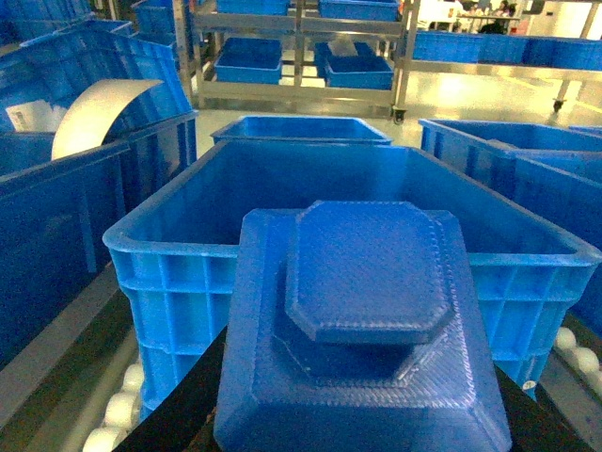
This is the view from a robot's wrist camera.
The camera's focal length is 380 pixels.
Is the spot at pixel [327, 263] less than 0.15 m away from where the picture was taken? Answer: Yes
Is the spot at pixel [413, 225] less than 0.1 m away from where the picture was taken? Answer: Yes
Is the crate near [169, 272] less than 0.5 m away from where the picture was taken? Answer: Yes
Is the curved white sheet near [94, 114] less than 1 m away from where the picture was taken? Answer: Yes
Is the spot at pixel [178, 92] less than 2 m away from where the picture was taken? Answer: Yes
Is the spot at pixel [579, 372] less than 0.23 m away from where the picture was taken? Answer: No
